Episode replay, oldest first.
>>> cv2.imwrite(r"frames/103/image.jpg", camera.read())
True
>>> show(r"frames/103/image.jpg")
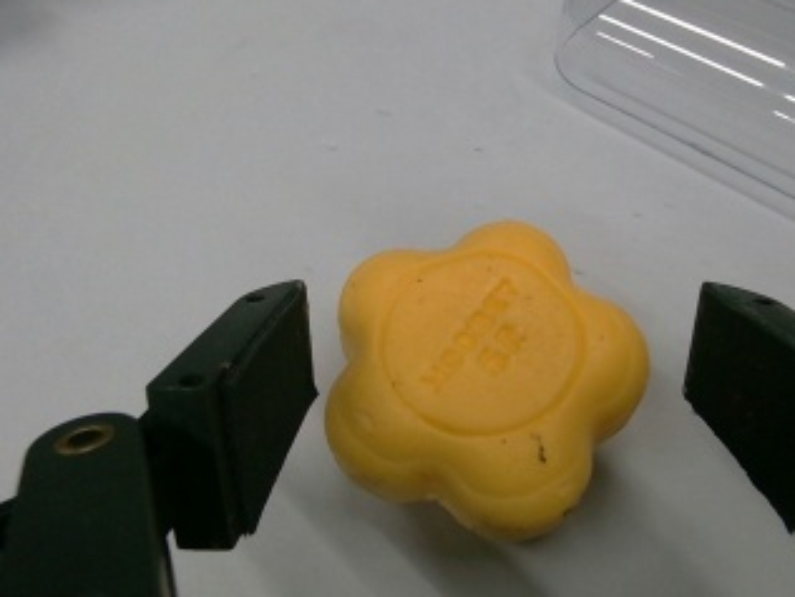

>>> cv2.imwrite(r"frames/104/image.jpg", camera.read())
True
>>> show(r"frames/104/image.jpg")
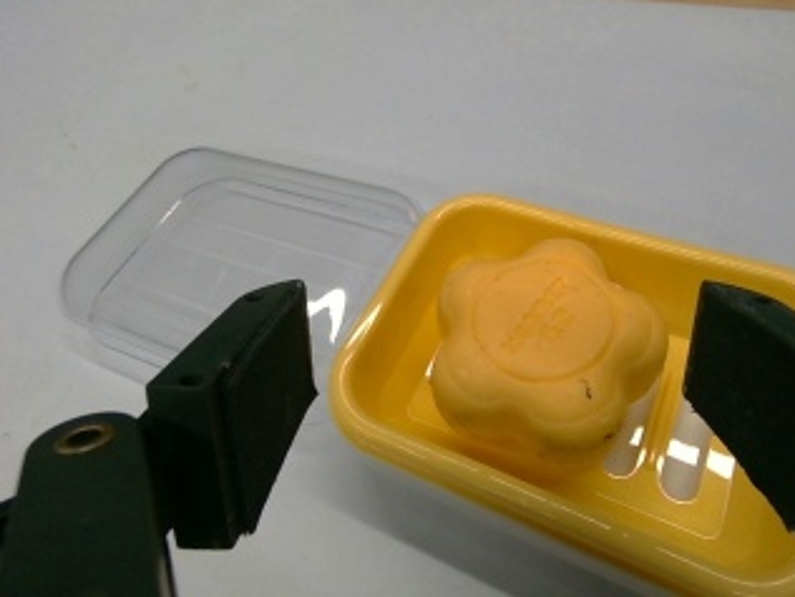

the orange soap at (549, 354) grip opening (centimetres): 6.0
